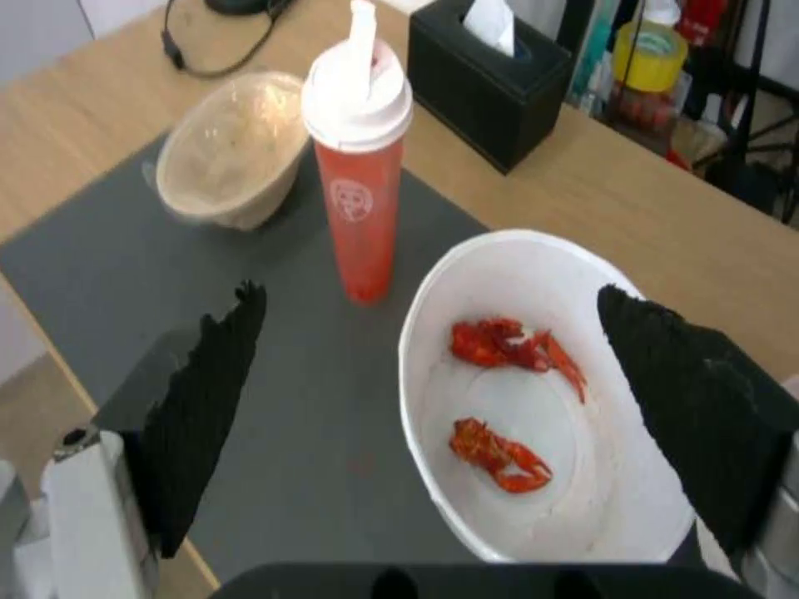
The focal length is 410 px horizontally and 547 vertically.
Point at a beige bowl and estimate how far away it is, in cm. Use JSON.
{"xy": [225, 158], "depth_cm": 50.5}
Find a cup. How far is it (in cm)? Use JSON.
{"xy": [359, 183], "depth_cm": 33.4}
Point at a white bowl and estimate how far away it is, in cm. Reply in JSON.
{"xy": [517, 283], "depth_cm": 41.4}
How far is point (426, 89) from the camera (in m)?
0.605
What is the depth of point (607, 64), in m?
0.809
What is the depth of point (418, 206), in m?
0.526
